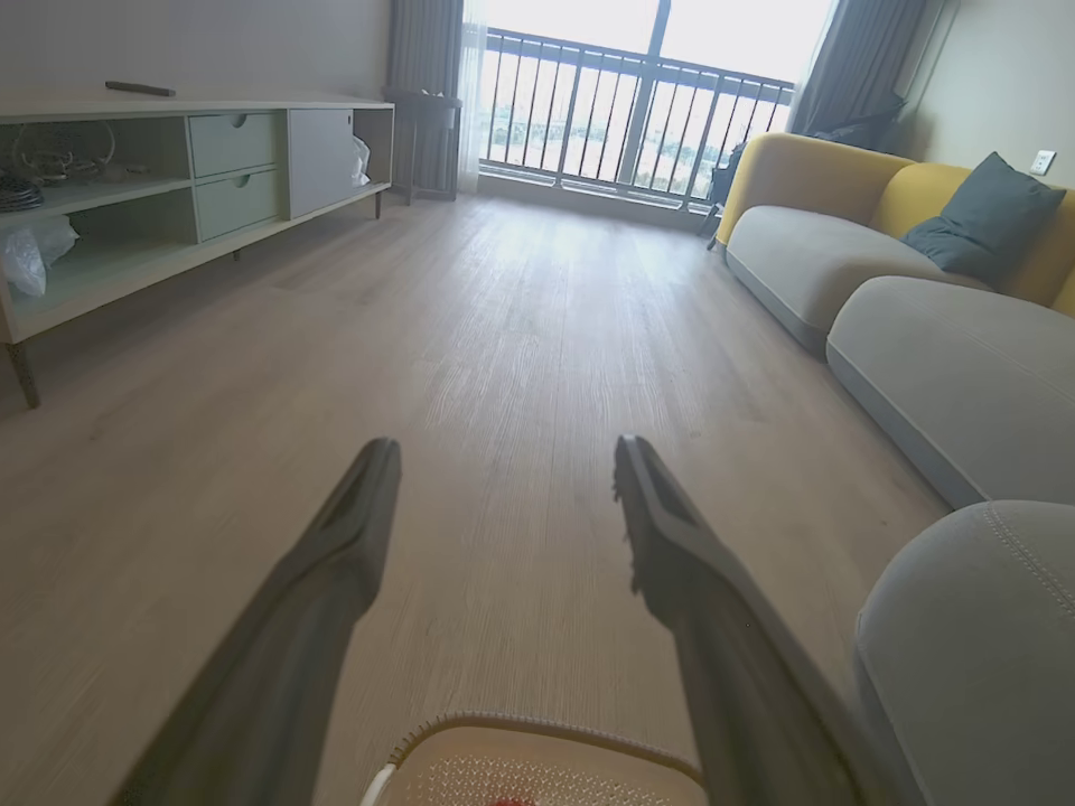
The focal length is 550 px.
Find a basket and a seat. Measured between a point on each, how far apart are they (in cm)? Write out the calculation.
Basket: pixel (527, 761), depth: about 47.2 cm
Seat: pixel (1054, 661), depth: about 41.5 cm
Gap across the image: about 43.3 cm
Depth gap = 47.2 - 41.5 = 5.7 cm
Distance = sqrt(gap across the image^2 + depth gap^2) = sqrt(43.3^2 + 5.7^2) = 43.7 cm
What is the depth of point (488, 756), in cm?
46.7
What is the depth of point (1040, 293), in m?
1.510
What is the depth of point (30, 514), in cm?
79.5
